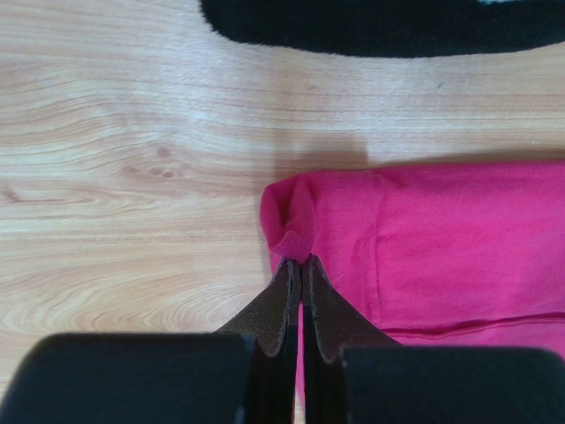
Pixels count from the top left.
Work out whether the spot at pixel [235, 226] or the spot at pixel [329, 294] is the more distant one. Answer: the spot at pixel [235, 226]
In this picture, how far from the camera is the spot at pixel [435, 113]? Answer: 16.3cm
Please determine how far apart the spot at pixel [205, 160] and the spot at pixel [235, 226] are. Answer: 3.9cm
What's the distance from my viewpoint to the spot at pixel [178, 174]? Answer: 18.1cm
